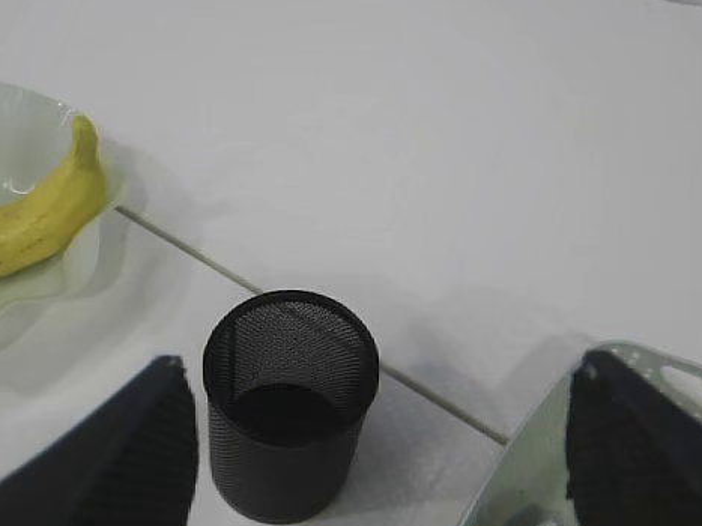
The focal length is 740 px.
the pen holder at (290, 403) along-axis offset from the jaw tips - 10.1 inches.
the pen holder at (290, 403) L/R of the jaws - Left.
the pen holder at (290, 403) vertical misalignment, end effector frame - Down: 8.2 inches.
